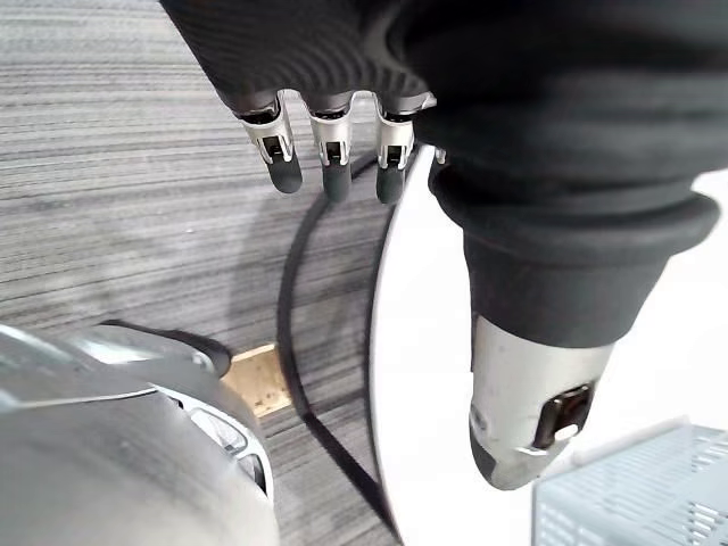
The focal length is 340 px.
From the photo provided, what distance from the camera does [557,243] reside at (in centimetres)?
5.3

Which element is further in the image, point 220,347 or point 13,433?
point 220,347

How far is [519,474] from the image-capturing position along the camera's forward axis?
0.280 ft

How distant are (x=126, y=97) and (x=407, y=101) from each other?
21.04 inches

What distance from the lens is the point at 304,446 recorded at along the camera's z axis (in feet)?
1.908

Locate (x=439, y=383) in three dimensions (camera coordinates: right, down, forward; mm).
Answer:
(57, 87, 299)

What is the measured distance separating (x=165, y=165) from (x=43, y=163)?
0.451ft

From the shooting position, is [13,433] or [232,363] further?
[232,363]

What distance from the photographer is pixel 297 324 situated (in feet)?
1.902

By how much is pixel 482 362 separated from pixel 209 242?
52.8 cm

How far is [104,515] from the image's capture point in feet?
0.373

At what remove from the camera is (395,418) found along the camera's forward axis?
28.0 centimetres

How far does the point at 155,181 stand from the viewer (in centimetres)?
49.0

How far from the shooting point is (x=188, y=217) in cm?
50.9

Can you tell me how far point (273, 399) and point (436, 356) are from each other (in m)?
0.363

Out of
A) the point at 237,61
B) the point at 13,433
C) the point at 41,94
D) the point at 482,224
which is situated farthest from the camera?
the point at 41,94

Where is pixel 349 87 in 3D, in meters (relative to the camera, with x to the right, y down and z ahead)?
(-0.006, -0.051, 0.089)

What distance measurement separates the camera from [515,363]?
0.070 meters

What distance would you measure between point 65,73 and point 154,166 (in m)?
0.150

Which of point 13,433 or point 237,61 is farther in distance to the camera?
point 13,433

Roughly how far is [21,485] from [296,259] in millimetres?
486

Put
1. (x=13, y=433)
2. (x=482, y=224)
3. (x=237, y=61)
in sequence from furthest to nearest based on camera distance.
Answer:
(x=13, y=433) > (x=237, y=61) > (x=482, y=224)

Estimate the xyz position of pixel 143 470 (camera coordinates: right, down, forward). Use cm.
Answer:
(-9.4, 7.6, 14.0)
